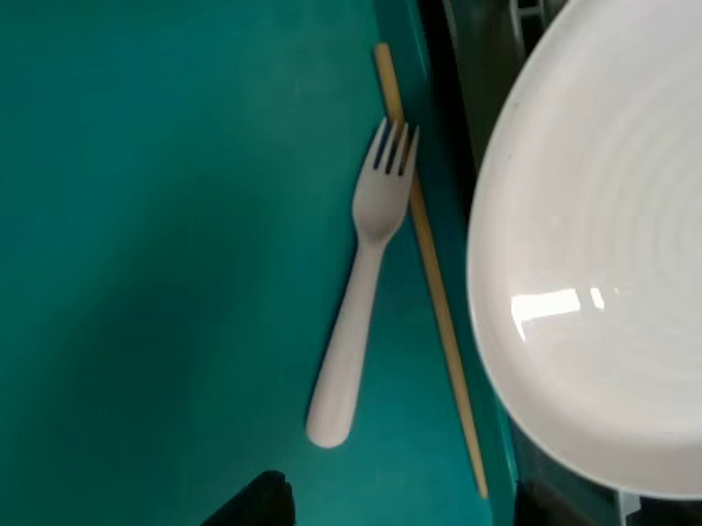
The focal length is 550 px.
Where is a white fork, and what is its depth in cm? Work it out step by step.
Location: (382, 187)
Endpoints: (324, 447), (396, 133)
Size in the image = √((396 − 324)² + (447 − 133)²) = 322 px
Real size ≈ 15.5 cm
Depth = focal length × real size / size in the image = 550 × 15.5 / 322 = 26.5 cm
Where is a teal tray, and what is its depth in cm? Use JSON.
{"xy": [117, 142], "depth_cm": 23.0}
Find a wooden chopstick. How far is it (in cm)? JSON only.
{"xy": [390, 86], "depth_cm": 25.0}
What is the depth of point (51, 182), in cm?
22.6
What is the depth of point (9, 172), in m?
0.22
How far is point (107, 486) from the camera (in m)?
0.26
